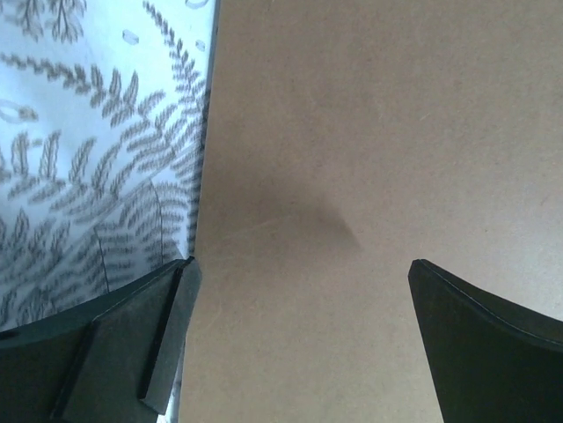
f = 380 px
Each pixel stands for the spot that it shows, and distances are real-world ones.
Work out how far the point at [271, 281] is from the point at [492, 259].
4.2 inches.

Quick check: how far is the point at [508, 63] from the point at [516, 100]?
0.7 inches.

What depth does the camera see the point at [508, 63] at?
6.4 inches.

